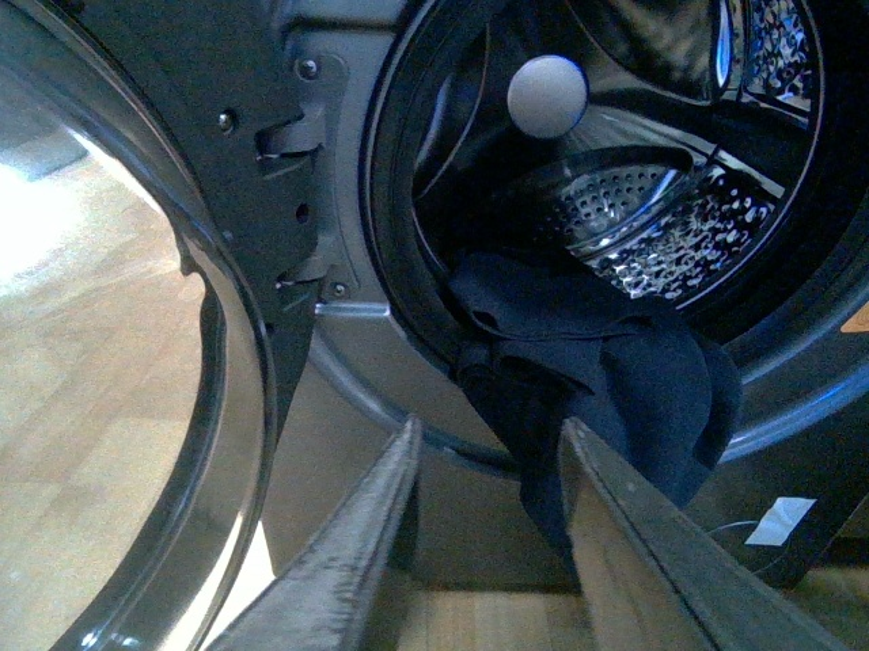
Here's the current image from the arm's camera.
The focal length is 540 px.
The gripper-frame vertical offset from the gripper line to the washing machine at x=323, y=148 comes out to 0.2 cm up.
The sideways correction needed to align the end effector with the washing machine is 7.6 cm to the left.
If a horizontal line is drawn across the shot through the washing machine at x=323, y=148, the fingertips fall below it.
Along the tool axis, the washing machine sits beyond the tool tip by 26.6 cm.
